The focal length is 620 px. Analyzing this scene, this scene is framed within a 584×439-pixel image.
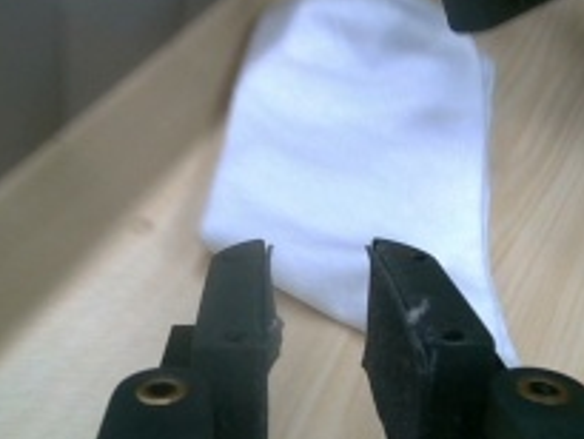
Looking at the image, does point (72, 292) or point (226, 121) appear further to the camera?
point (226, 121)

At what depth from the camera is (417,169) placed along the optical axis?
0.20 meters

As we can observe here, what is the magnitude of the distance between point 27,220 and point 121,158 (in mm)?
34

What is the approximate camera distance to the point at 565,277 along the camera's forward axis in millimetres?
203

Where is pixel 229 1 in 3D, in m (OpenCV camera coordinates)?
(-0.024, -0.082, 0.237)

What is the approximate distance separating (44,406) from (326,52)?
0.482 feet

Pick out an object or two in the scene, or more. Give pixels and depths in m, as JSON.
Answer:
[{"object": "sock", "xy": [354, 112], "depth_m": 0.211}]

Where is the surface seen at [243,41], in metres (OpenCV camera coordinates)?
(-0.018, -0.064, 0.228)

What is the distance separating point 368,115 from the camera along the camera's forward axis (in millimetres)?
212

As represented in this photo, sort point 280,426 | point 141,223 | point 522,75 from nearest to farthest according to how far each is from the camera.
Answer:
point 280,426, point 141,223, point 522,75

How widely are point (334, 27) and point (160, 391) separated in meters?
0.18

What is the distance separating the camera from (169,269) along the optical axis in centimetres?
16.6

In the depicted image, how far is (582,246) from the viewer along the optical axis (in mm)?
214

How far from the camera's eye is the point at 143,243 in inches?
6.63

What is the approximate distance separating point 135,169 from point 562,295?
0.14 m

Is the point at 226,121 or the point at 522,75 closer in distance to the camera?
the point at 226,121

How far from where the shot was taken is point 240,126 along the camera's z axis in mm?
189

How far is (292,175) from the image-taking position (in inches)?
7.28
